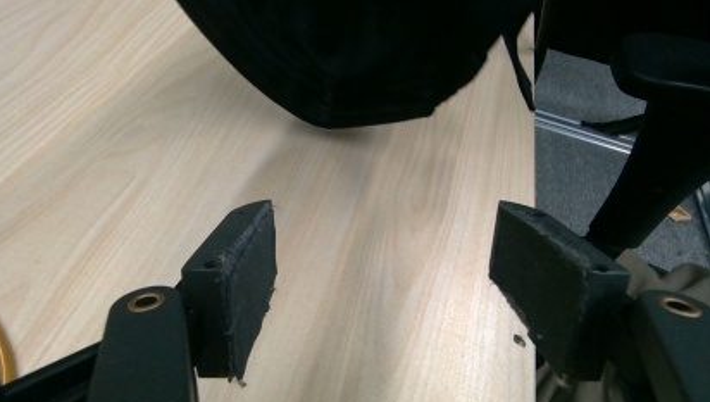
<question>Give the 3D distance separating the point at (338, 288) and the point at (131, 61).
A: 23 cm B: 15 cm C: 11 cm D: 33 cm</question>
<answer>A</answer>
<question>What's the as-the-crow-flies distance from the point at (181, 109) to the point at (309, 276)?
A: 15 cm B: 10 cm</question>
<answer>A</answer>
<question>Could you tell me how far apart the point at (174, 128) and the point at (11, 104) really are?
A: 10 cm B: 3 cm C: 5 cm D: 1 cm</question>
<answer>A</answer>
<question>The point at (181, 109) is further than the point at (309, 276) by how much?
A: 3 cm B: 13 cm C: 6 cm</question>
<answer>C</answer>
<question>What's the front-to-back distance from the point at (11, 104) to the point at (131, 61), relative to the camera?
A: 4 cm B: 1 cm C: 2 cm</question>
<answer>A</answer>
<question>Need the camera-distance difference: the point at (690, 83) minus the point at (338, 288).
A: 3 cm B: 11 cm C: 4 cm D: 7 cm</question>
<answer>B</answer>
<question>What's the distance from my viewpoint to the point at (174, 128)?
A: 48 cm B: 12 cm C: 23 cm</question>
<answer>C</answer>
